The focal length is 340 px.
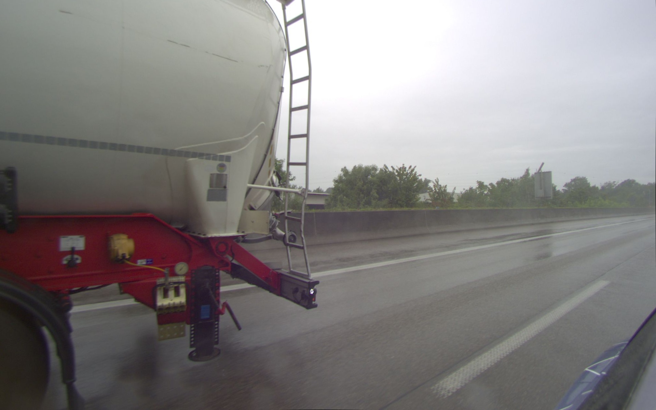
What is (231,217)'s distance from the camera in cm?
303

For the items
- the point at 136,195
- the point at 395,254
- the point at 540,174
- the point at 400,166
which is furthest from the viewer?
the point at 540,174

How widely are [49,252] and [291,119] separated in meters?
2.00

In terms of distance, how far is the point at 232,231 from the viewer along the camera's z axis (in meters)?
3.05

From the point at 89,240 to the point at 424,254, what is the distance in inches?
332

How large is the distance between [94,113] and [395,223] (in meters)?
13.5

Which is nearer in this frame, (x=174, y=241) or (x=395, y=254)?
(x=174, y=241)

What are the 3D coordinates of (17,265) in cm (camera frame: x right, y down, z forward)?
(-187, 38, 208)

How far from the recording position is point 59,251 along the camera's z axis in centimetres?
214

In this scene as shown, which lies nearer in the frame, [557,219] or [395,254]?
[395,254]

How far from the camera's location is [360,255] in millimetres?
9456

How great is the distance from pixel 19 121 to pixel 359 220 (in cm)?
1200

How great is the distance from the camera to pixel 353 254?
9359mm

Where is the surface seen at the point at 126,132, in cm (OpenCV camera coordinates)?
(-131, -44, 226)

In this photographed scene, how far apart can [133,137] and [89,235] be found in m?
0.71

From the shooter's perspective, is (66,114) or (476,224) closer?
(66,114)

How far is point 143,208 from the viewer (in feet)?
8.18

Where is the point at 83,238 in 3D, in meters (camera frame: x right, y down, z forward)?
(-1.66, 0.25, 2.35)

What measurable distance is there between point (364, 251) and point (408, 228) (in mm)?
5787

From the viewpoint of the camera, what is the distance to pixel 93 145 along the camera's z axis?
2.15 metres

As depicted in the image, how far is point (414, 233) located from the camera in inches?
601

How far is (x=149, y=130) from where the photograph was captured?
2.30 meters

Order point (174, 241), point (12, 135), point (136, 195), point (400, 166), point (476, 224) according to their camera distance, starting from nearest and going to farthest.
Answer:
point (12, 135) → point (136, 195) → point (174, 241) → point (476, 224) → point (400, 166)
